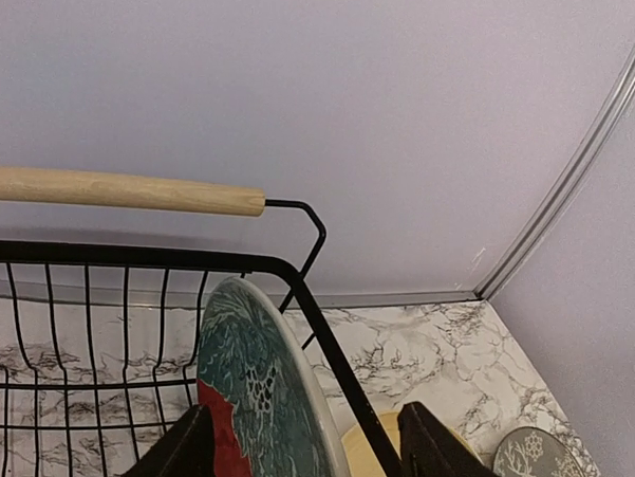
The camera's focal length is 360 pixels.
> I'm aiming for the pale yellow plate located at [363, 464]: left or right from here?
Right
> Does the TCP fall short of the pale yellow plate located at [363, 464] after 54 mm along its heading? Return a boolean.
True
